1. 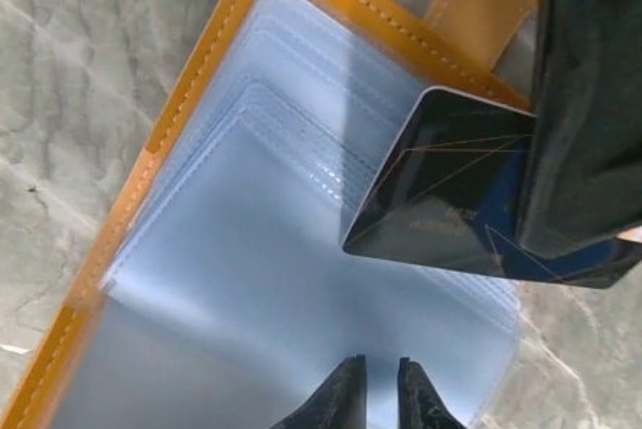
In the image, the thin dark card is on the right.
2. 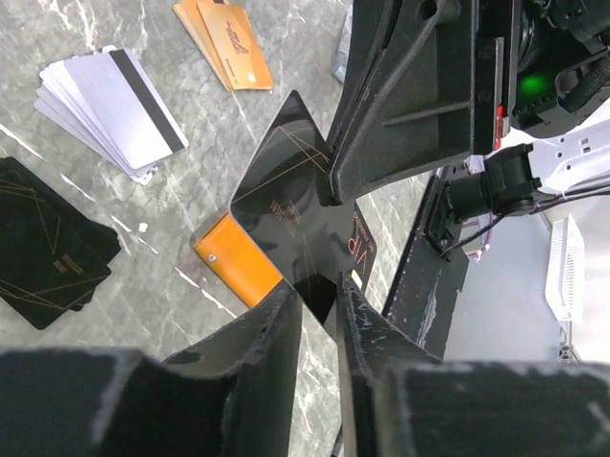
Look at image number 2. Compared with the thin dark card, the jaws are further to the right in the image.
